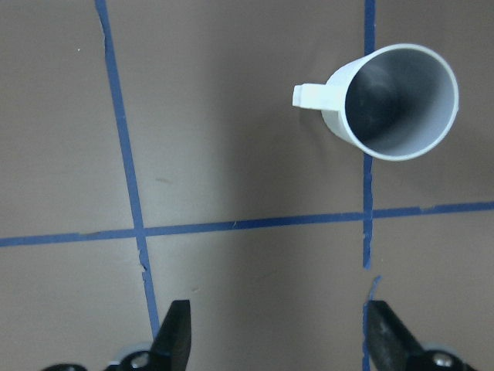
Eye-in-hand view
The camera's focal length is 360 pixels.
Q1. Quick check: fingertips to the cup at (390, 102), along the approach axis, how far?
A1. Approximately 197 mm.

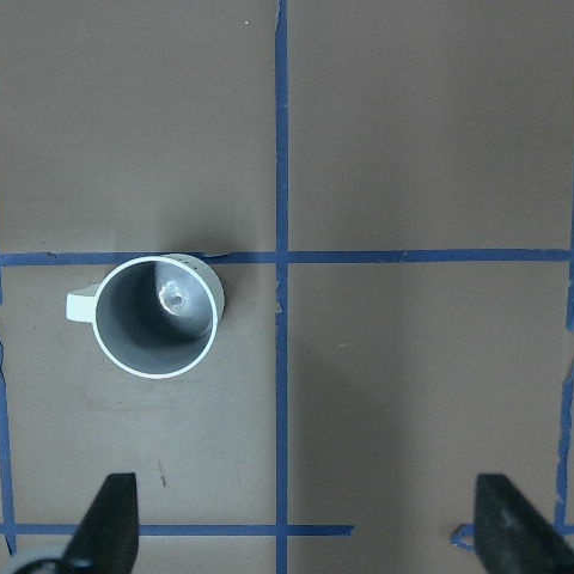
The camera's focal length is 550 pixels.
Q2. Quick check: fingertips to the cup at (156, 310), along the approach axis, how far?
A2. Approximately 304 mm.

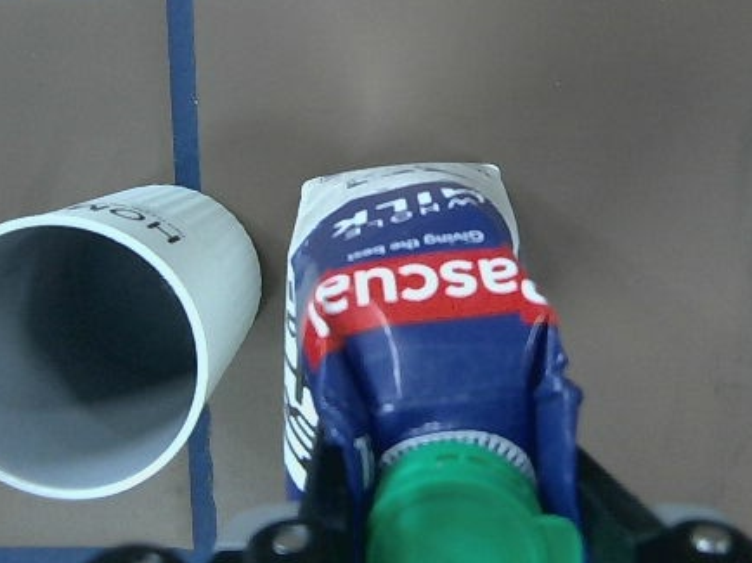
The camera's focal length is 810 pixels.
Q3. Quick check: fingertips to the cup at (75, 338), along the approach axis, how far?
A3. Approximately 144 mm.

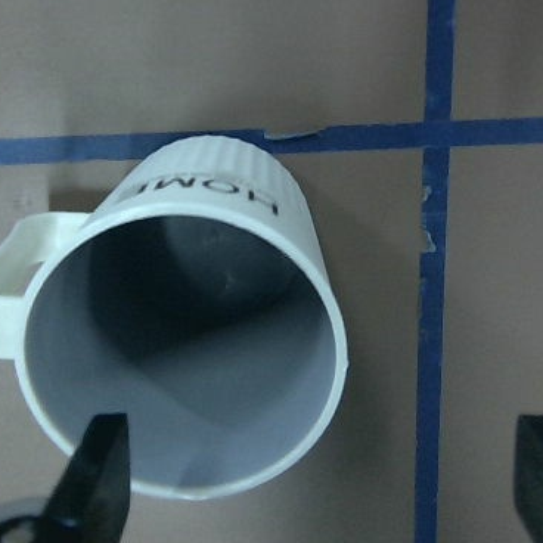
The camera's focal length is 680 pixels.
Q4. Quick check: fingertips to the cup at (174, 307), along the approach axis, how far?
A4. Approximately 107 mm.

